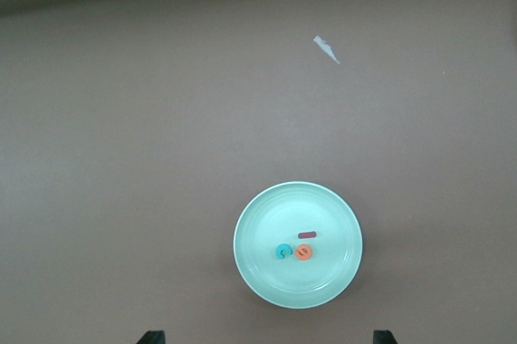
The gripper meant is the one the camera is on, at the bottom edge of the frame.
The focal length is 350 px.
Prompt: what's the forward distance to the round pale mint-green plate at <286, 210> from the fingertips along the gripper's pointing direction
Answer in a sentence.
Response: Along the gripper's pointing direction, the round pale mint-green plate at <286, 210> lies ahead of the fingertips by 15.4 in.

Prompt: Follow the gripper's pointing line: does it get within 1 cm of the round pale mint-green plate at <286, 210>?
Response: No

